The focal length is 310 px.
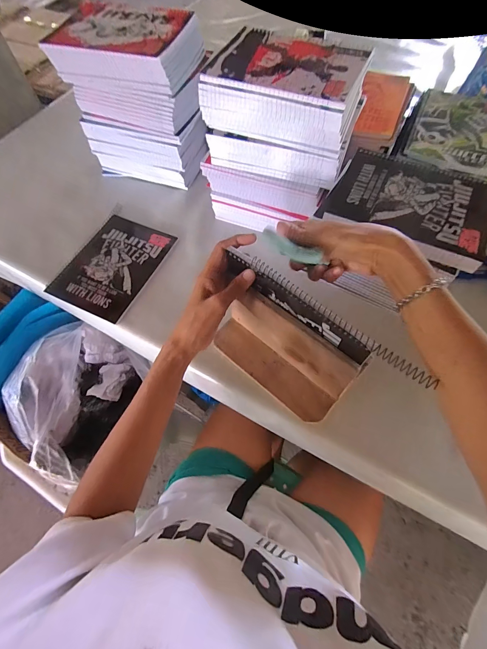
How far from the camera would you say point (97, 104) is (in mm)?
525

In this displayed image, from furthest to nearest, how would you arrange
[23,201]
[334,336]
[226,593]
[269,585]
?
[23,201]
[334,336]
[269,585]
[226,593]

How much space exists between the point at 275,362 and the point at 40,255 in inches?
18.29

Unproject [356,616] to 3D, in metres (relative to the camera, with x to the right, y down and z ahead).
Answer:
(0.084, 0.219, 0.234)

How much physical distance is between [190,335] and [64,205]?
0.458 m

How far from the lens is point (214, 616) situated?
0.664ft

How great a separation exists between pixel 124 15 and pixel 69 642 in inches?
28.44

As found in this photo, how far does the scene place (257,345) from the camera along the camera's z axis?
46.7 centimetres

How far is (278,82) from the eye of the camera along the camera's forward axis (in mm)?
391

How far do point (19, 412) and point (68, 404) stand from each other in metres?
0.071

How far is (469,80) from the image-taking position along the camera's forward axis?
1.935 ft

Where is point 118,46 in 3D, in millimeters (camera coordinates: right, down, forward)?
(-181, -401, 450)

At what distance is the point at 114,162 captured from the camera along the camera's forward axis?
61.7 centimetres

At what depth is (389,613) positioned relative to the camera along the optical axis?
3.022 feet

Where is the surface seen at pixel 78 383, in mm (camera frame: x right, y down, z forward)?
(-305, 110, 578)

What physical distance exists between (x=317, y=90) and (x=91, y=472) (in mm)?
514

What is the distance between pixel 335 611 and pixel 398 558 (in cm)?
96.5

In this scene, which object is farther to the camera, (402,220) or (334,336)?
(402,220)

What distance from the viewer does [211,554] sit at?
247 mm

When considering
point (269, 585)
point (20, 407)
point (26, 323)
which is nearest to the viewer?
point (269, 585)

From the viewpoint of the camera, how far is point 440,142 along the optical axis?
19.54 inches

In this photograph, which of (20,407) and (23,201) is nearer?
(20,407)

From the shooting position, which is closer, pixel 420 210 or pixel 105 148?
pixel 420 210
